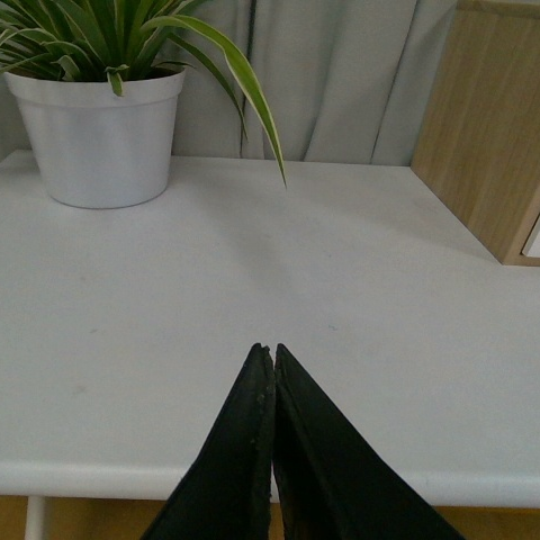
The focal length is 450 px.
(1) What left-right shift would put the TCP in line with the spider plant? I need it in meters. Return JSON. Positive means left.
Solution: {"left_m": 0.148}
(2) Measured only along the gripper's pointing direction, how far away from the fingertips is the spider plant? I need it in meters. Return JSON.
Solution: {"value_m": 0.341}
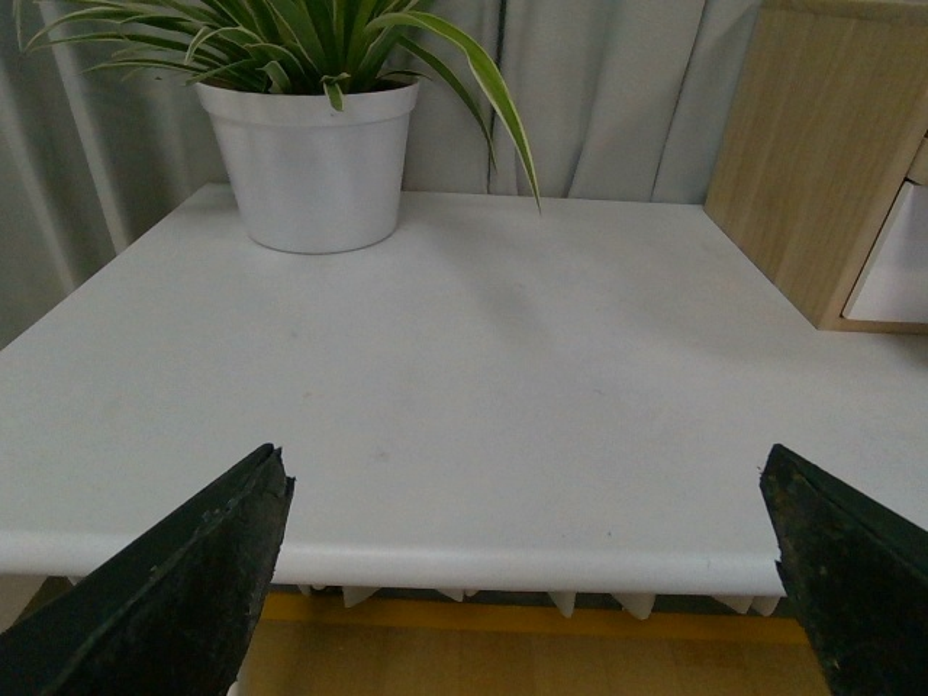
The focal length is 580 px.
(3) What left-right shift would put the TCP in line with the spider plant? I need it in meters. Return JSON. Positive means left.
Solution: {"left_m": 0.132}
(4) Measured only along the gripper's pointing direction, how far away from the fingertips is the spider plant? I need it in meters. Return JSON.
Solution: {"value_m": 0.348}
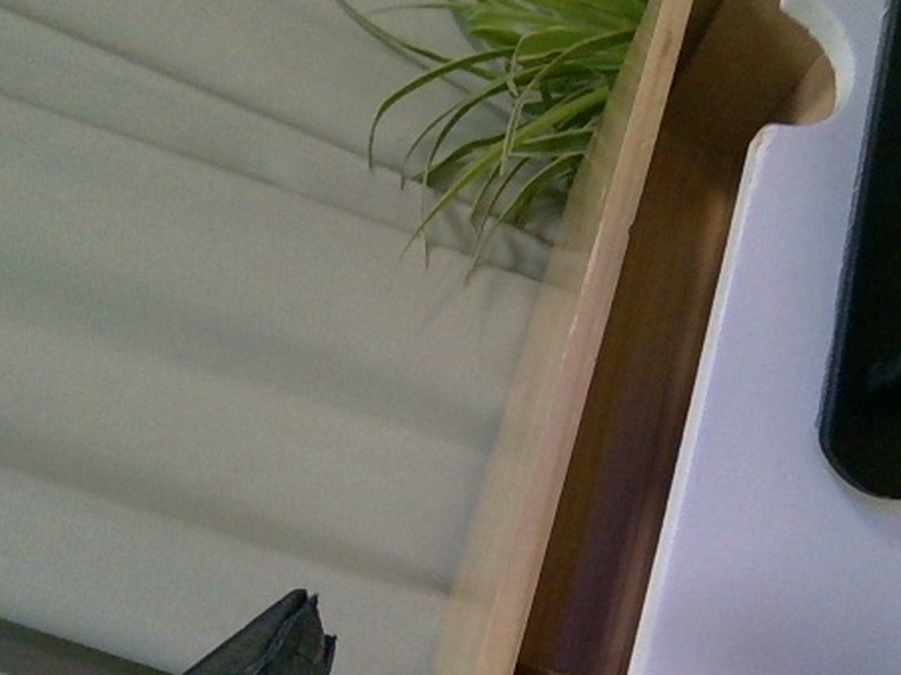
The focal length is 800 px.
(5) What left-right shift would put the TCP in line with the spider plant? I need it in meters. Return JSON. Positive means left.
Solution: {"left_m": 0.011}
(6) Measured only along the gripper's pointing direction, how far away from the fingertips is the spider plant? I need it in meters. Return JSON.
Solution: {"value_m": 0.435}
